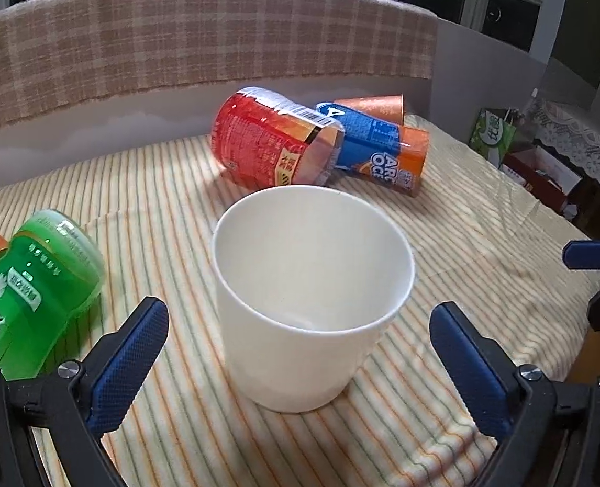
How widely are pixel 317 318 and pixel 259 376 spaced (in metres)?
0.06

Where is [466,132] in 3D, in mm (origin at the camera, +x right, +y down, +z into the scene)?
(431, -278, 716)

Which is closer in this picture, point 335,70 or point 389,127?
point 389,127

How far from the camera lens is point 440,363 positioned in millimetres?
181

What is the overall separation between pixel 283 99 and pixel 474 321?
0.781 ft

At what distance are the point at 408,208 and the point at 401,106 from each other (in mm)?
116

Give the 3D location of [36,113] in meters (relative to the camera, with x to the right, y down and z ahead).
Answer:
(-0.284, -0.131, 0.239)

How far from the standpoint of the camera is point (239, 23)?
0.980ft

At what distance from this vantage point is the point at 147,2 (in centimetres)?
23.2

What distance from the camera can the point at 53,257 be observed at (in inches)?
5.16

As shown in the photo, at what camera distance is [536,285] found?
0.24 m

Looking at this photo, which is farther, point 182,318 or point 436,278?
point 436,278

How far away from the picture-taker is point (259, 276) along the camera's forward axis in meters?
0.15

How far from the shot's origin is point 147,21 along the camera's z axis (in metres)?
0.25

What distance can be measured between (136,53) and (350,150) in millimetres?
249

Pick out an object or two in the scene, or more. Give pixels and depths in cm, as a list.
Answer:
- white cup (313,299): 17.0 cm
- tabletop (399,430): 14.9 cm

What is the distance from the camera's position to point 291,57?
0.36 meters

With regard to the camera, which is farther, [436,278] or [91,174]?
[91,174]
